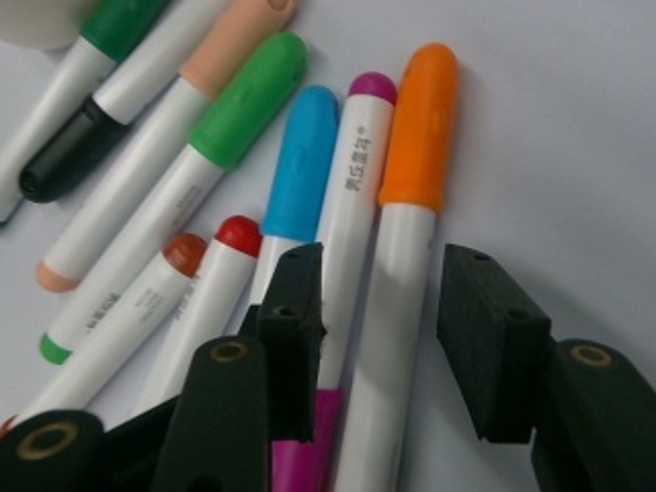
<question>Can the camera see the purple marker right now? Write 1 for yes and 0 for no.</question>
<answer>1</answer>
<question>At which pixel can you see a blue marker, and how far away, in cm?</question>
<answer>x=298, y=175, 13.0 centimetres</answer>
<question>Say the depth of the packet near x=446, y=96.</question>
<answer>I don't see the packet anywhere in the frame.</answer>
